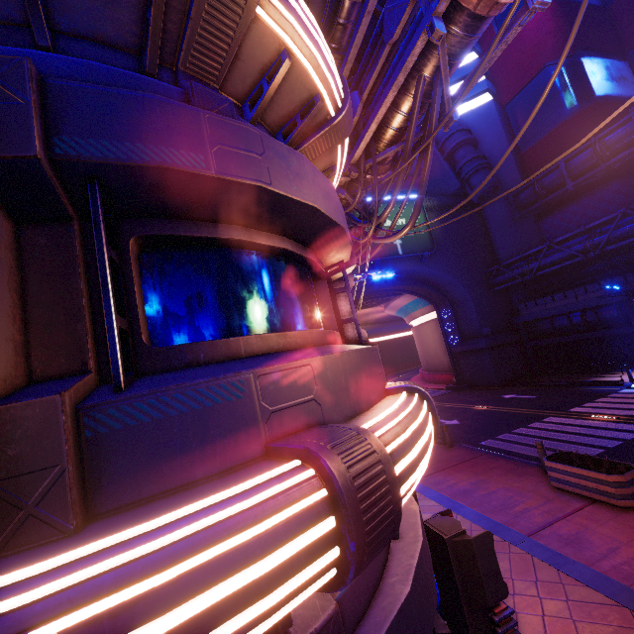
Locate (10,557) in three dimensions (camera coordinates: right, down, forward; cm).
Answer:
(-151, 118, 156)

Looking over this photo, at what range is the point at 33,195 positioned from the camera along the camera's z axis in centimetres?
223

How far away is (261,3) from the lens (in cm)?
305

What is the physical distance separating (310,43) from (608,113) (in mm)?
35360

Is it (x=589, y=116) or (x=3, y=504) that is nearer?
(x=3, y=504)

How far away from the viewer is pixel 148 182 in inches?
101

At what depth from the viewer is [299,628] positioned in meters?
2.34

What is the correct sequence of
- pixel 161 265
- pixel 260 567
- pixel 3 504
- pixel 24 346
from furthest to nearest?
pixel 161 265 → pixel 24 346 → pixel 3 504 → pixel 260 567

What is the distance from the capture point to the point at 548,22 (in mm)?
27484

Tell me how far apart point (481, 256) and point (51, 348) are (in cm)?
3513

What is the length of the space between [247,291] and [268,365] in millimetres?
1171

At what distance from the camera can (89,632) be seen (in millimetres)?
1212

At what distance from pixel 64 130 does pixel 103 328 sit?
144 centimetres

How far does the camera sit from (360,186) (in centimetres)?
938

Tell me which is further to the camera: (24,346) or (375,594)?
(375,594)

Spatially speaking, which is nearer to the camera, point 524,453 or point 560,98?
point 524,453

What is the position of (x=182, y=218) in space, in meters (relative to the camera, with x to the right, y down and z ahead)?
(-1.27, -0.93, 3.00)

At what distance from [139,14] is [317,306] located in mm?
3606

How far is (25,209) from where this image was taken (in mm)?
2309

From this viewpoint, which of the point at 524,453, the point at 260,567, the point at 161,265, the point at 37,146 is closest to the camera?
the point at 260,567

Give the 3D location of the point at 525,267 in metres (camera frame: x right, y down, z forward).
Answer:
(17.76, -4.18, 27.00)

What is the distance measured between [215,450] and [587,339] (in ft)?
104

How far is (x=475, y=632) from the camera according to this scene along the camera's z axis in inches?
204
